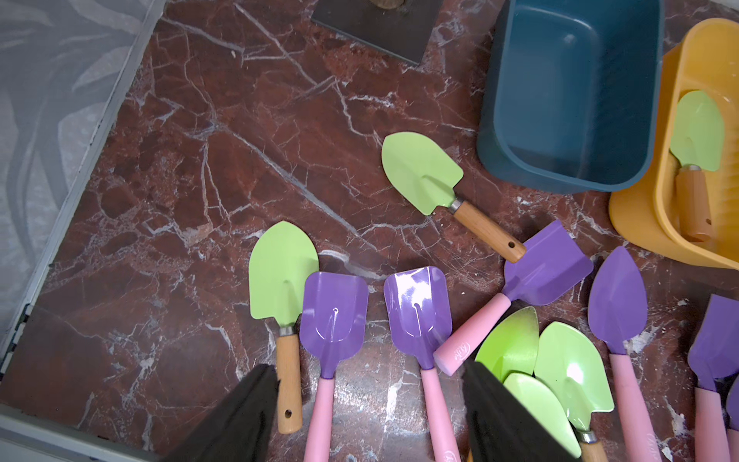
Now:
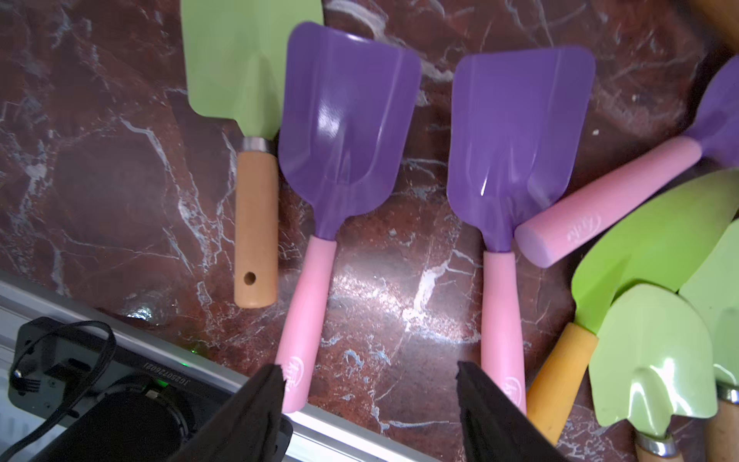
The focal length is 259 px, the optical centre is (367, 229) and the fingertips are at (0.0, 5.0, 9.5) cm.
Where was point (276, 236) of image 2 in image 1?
[300, 383]
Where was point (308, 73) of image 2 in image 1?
[314, 294]
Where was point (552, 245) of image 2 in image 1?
[449, 364]
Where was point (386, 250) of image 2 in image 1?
[364, 377]
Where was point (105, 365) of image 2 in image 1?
out of view
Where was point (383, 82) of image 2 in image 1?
[351, 293]
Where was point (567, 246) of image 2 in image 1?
[456, 363]
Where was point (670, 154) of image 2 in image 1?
[496, 304]
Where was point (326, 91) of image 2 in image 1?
[323, 300]
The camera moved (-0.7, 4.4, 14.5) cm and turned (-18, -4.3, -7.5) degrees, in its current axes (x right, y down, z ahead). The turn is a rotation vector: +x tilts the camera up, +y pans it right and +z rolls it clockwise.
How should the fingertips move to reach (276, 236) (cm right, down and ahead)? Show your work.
In image 1: (300, 383)
Lens distortion: small, but non-square pixels can throw off triangulation
Depth by eye ~ 15.1 cm
Right of the camera = (x - centre x) * depth / focal length = (276 - 367) * 15.1 / 259 = -5.3 cm
Down from the camera = (y - centre y) * depth / focal length = (236 - 229) * 15.1 / 259 = 0.4 cm
Offset = (right, down, depth) - fingertips = (-5.3, 0.4, 15.1) - (0.0, 5.0, 9.5) = (-5.3, -4.6, 5.6) cm
Between the fingers? no
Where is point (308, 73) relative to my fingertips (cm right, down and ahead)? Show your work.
In image 1: (314, 294)
Lens distortion: small, but non-square pixels can throw off triangulation
Depth by eye ~ 13.4 cm
Right of the camera ~ -3.1 cm
Down from the camera ~ -7.6 cm
Offset = (right, down, depth) - fingertips = (-3.1, -7.6, 13.4) - (0.0, 5.0, 9.5) = (-3.1, -12.6, 3.9) cm
Between the fingers? no
